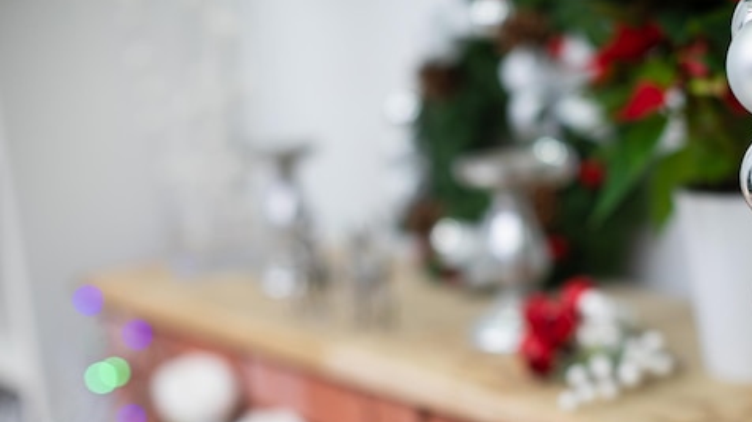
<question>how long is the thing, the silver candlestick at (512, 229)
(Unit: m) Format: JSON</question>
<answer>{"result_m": 0.18}</answer>
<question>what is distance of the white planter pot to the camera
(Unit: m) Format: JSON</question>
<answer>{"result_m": 1.38}</answer>
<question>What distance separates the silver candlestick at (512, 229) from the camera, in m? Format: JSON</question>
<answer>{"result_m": 1.57}</answer>
